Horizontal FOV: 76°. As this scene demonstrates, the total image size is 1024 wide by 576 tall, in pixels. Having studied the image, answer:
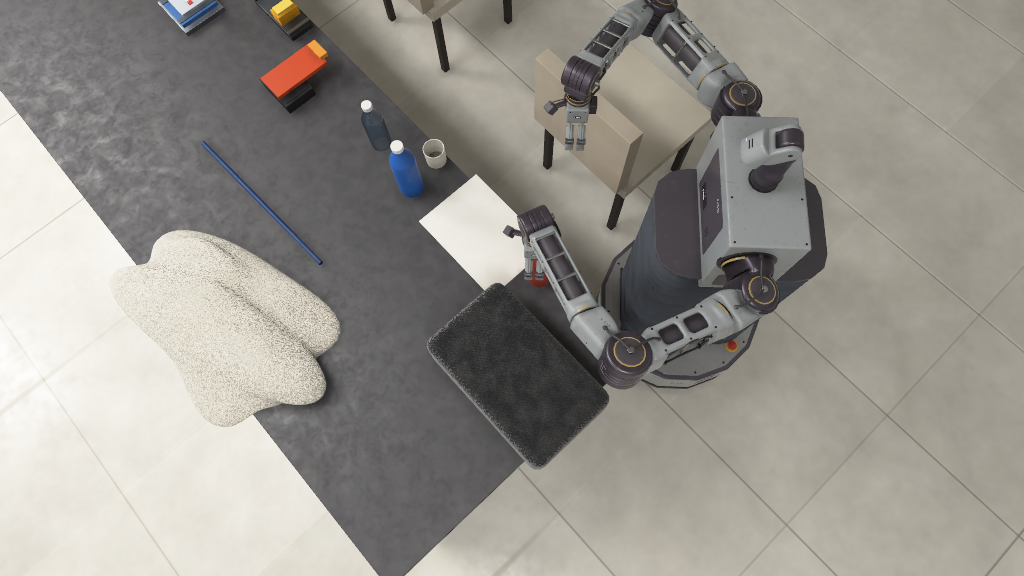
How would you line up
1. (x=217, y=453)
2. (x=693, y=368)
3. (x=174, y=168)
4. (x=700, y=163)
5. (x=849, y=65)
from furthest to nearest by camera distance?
(x=849, y=65) → (x=217, y=453) → (x=693, y=368) → (x=174, y=168) → (x=700, y=163)

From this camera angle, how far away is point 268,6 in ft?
7.517

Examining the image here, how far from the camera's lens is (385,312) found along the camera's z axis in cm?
196.4

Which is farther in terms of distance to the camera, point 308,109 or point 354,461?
point 308,109

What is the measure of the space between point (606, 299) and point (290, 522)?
1470mm

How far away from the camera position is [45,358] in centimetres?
271.8

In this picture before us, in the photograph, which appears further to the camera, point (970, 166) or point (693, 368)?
point (970, 166)

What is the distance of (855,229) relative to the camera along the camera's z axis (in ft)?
9.229

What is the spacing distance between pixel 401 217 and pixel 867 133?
219.3 centimetres

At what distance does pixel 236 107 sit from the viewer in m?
2.194

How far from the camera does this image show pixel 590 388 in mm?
1721

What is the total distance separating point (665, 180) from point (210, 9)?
1692mm

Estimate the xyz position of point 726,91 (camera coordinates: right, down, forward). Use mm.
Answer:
(538, -493, 1647)

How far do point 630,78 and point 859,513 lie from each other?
73.47 inches

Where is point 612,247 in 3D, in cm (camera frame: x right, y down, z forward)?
(43.1, -17.4, 281.2)

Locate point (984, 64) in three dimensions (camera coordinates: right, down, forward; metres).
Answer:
(2.194, -1.038, 3.049)

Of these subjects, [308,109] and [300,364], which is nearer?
[300,364]

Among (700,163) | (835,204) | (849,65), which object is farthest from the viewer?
(849,65)

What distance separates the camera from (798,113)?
9.815 feet

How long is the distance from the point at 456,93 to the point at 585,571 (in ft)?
6.969

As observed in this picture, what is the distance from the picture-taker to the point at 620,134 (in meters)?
2.074

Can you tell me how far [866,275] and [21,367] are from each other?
11.579ft

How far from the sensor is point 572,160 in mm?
2944
